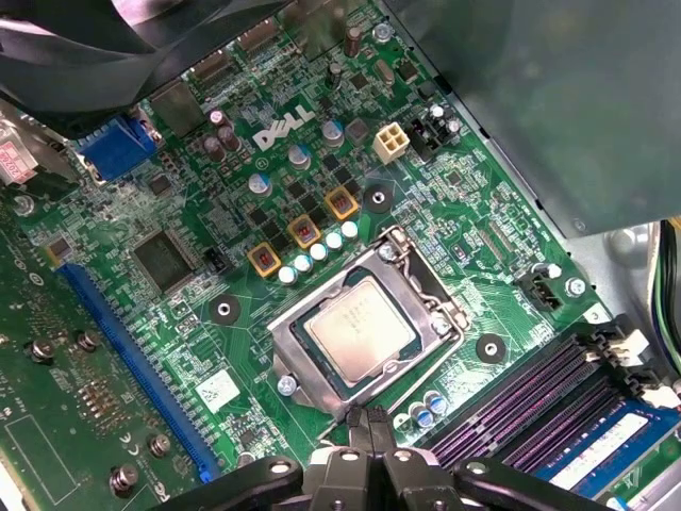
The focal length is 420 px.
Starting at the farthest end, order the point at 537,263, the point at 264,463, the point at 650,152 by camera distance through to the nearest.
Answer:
the point at 537,263, the point at 650,152, the point at 264,463

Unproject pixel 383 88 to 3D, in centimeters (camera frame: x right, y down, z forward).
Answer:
(1.8, -7.2, 17.6)

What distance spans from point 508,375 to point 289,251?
3.94 inches

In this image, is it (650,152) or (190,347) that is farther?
(190,347)

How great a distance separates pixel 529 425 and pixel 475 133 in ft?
0.392

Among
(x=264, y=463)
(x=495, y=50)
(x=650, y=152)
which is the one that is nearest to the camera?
(x=264, y=463)

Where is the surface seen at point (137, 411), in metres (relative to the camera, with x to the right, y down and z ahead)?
(-0.066, 0.049, 0.136)

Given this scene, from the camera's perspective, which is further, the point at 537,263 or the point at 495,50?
the point at 537,263

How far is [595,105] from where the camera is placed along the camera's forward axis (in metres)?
0.128

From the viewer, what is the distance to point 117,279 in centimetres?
16.3

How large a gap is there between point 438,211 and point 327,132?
0.055 meters

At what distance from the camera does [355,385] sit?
16.0 centimetres

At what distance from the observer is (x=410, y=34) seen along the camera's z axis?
0.616ft

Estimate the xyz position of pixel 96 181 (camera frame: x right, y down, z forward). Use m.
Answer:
(-0.097, -0.031, 0.165)

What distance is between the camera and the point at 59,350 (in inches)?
4.72

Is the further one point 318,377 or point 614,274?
point 614,274

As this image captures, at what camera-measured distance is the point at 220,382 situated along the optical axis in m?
0.161

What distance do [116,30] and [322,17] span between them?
0.260 ft

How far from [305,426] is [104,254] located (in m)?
0.103

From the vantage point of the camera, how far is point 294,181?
171 mm

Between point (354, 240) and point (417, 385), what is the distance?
2.47 inches

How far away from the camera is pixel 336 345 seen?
0.160 meters

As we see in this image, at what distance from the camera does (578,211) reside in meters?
0.165
